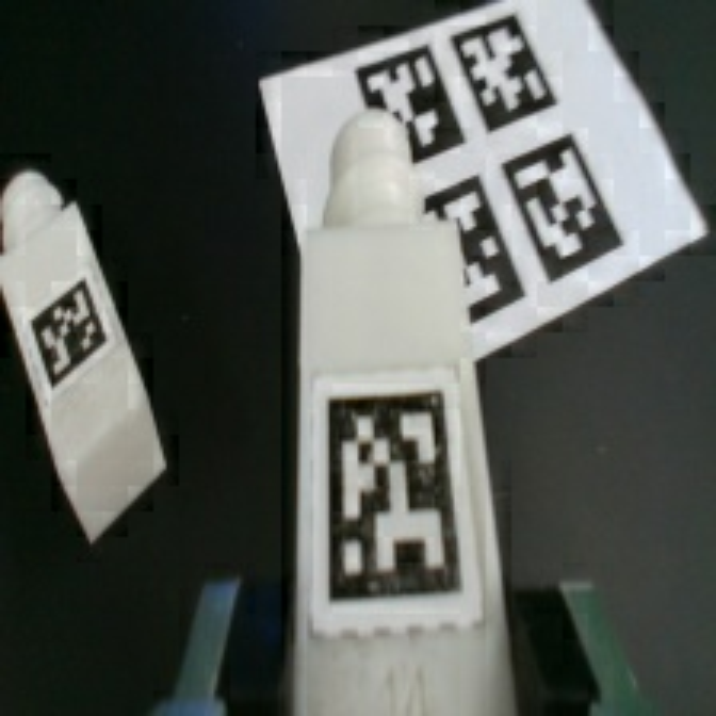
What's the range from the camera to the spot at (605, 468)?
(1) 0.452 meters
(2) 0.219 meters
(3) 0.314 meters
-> 2
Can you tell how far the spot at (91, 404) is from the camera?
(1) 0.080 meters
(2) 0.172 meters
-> 2
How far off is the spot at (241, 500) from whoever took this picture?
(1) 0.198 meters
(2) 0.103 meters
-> 1
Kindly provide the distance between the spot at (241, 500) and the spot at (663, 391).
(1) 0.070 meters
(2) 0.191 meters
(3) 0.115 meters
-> 2
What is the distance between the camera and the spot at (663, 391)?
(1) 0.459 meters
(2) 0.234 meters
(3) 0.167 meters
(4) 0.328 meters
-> 2
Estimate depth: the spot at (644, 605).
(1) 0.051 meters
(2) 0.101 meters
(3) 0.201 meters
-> 3
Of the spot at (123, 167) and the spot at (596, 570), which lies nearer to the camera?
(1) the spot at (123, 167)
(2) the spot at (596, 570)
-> 2
